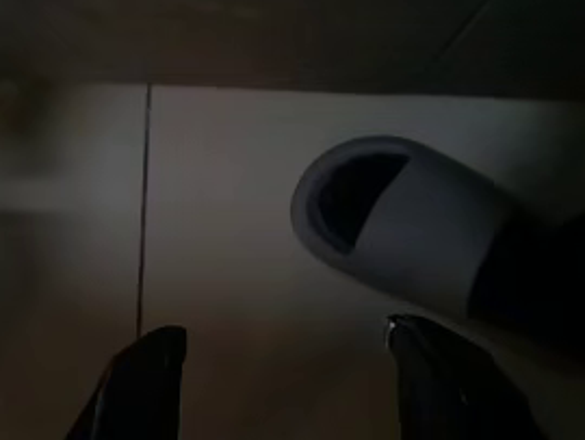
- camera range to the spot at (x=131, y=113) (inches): 26.4
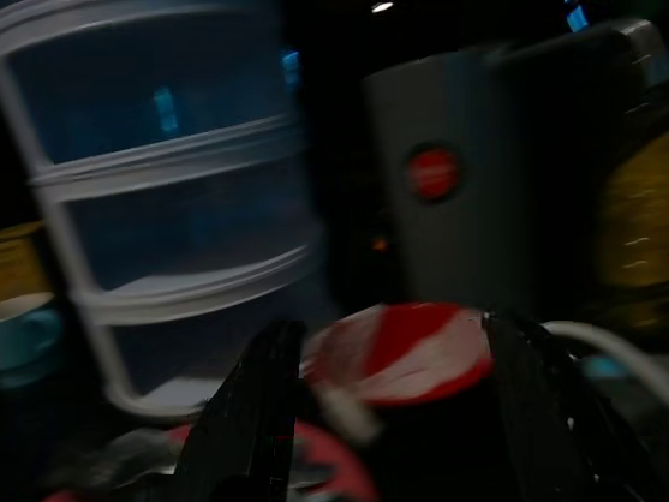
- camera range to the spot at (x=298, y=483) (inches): 11.1
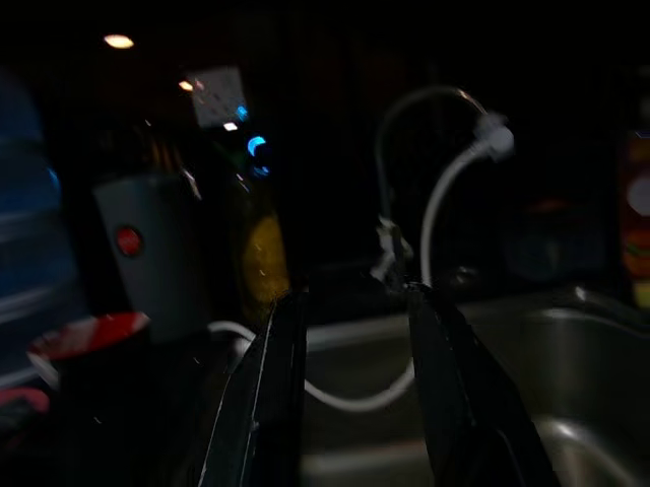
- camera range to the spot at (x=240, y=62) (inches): 26.0
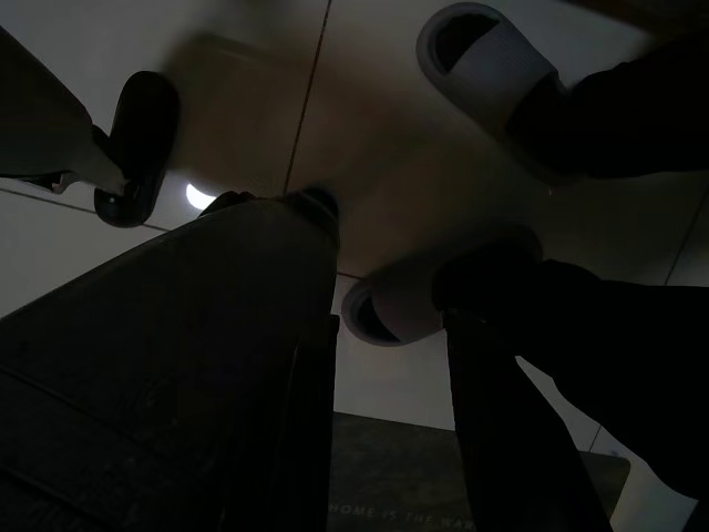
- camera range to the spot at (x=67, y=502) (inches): 3.2
